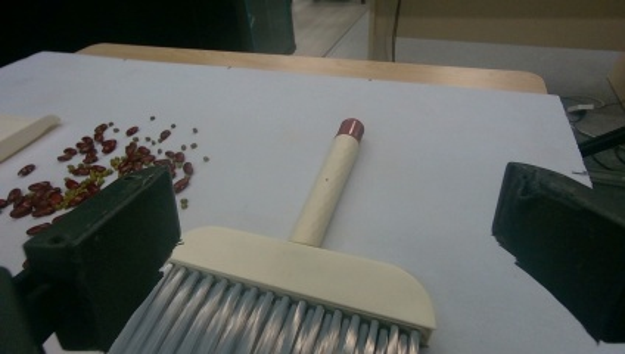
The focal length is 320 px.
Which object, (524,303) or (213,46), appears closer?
(524,303)

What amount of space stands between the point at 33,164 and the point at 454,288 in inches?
15.32

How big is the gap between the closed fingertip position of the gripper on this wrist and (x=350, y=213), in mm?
125

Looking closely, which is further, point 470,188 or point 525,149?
point 525,149

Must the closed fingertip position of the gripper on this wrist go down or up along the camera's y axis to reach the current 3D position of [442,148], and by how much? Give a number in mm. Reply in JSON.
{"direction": "up", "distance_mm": 32}

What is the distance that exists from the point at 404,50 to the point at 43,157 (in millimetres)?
1395

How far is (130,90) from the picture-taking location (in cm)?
42.6

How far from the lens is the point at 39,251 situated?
0.179ft

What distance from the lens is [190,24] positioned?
4.409 ft

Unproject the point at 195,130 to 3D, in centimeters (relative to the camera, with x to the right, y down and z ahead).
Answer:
(-12.1, -4.8, 33.3)

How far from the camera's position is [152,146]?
32.1cm

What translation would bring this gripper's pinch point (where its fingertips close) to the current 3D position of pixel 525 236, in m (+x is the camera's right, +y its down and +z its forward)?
(0.042, 0.008, -0.036)

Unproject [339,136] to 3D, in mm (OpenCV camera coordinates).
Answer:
(24, -34, 274)

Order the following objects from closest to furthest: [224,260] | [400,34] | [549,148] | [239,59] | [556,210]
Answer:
[556,210], [224,260], [549,148], [239,59], [400,34]

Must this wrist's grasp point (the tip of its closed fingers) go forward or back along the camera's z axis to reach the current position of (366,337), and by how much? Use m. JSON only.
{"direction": "forward", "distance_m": 0.055}

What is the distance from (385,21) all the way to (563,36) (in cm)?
66.0

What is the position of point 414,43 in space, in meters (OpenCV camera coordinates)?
(0.442, -0.572, 1.371)

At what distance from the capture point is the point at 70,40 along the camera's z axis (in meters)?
1.03

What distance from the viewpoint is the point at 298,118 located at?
0.34 metres

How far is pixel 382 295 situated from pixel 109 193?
14.9 centimetres

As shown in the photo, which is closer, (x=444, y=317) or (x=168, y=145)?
(x=444, y=317)

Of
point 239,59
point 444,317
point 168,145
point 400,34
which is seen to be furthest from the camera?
point 400,34

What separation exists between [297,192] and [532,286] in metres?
0.16

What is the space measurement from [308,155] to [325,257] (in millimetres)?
118

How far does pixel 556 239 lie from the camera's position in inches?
2.75

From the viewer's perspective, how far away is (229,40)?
153.9 centimetres

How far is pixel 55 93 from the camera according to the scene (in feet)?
1.43
